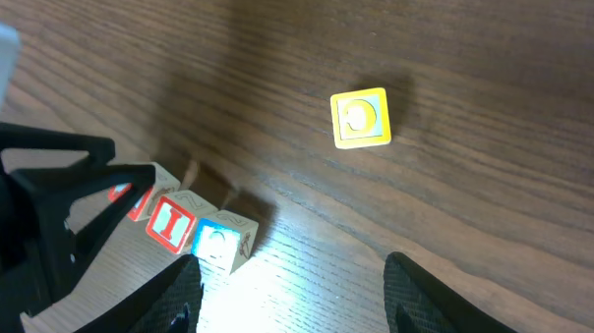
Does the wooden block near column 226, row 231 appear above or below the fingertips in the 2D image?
Above
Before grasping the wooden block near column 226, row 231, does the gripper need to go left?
Yes
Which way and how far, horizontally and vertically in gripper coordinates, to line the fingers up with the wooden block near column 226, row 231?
0.038 m to the left; 0.048 m down
